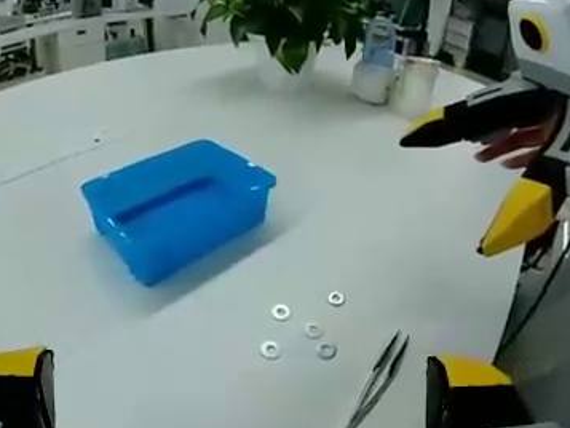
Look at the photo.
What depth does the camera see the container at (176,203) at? Approx. 36.8 cm
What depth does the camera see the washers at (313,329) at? Approx. 27.1 cm
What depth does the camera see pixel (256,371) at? Approx. 23.4 cm
